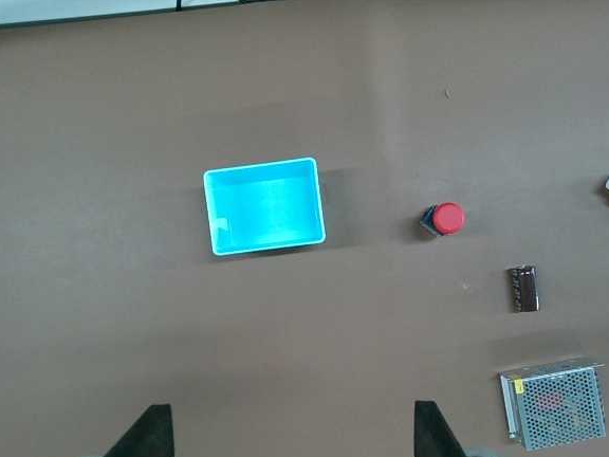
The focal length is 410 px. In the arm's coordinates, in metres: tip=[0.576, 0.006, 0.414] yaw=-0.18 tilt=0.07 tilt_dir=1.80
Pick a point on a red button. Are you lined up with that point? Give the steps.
Red button: at (448, 215)
Going straight down, the gripper lands at: (323, 293)
Offset right in the picture ≈ 0.159 m
Offset up in the picture ≈ 0.104 m
Picture right, in the arm's axes = (cos(yaw), sin(yaw)) = (cos(-0.18), sin(-0.18)) = (0.984, -0.179)
Picture up, in the arm's axes = (-sin(yaw), cos(yaw)) = (0.179, 0.984)
Move = offset right * picture right + offset up * picture up = 0.159 * (0.984, -0.179) + 0.104 * (0.179, 0.984) = (0.175, 0.074) m
Goal = tip + move = (0.576, 0.006) + (0.175, 0.074) = (0.751, 0.080) m
Length of the move = sqrt(0.175^2 + 0.074^2) = 0.190 m
Lined up (within 0.02 m)? 0.190 >= 0.02, so no
